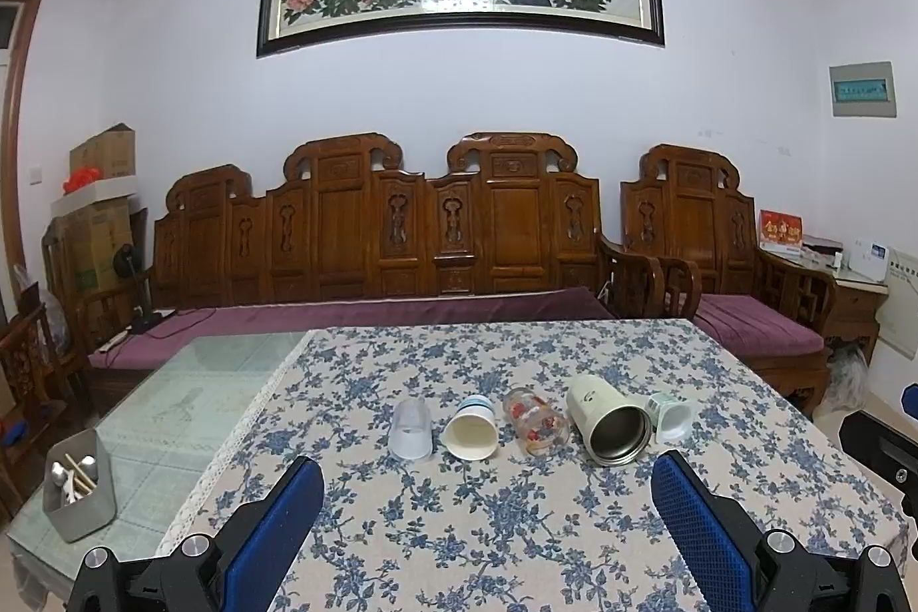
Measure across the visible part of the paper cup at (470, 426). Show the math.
True span: about 7.1 cm
Opposite edges: (453, 415), (498, 444)
Span in the image = sqrt((498 - 453)^2 + (444 - 415)^2) = 54 px
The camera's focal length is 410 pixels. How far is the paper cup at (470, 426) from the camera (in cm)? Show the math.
Distance from the camera = focal length * true span / span in the image = 410 * 7.1 / 54 = 53.9 cm
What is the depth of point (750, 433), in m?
0.555
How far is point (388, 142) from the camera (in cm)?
149.0
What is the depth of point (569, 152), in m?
1.527
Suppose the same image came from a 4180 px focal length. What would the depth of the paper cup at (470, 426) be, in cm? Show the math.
Distance from the camera = focal length * true span / span in the image = 4180 * 7.1 / 54 = 549.6 cm
